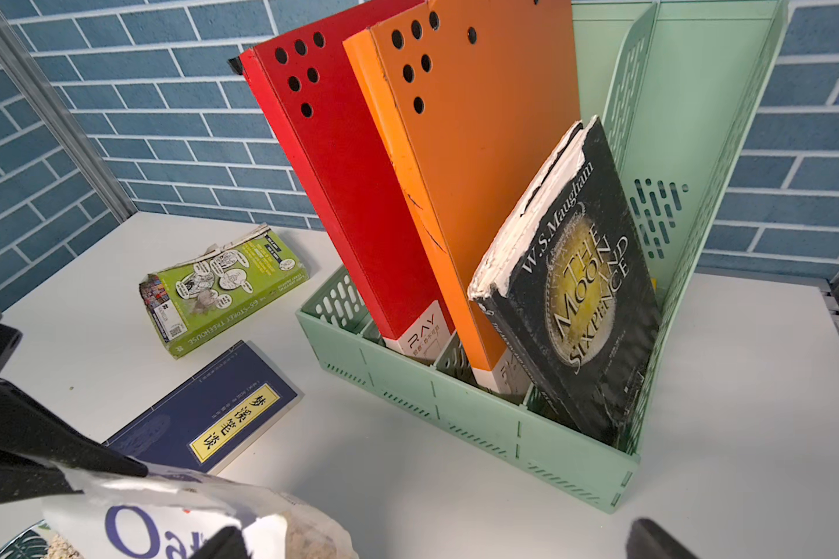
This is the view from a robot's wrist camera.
Query: What vertical jog, in the end effector's frame, puts the fingertips in line with the red folder at (x=299, y=72)?
Result: Move 105 millimeters up.
Query: To have my jaws aim straight at the orange folder at (x=465, y=67), which way in my camera view: up or down?
Result: The gripper should go up.
Query: how far do I still have to push forward to be even with the orange folder at (x=465, y=67)
Result: 216 millimeters in the pointing direction.
Query: To grab the red folder at (x=299, y=72), do I steer left or right?
Result: Left, that's it.
Query: camera to the dark blue book at (x=197, y=428) distance pls
Result: The depth is 428 millimeters.
Query: Along the approach axis only, how far from the fingertips to the red folder at (x=299, y=72)?
Result: 226 millimeters ahead.
